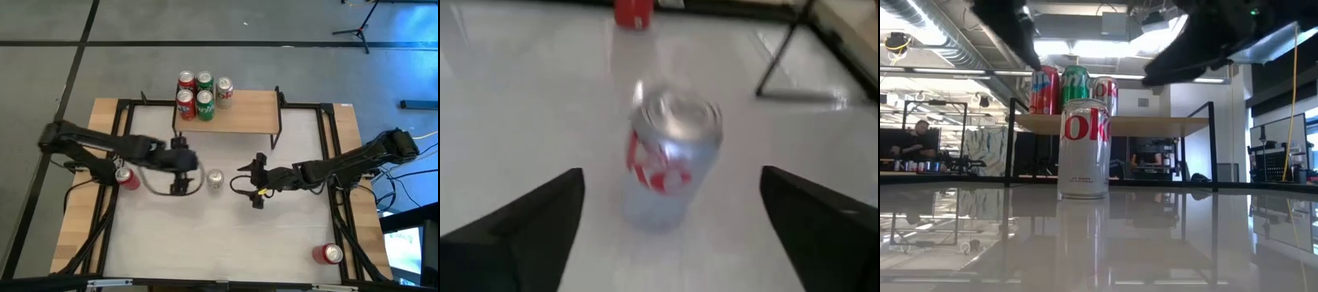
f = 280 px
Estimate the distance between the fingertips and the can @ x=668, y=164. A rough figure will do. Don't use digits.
Seventy-seven millimetres
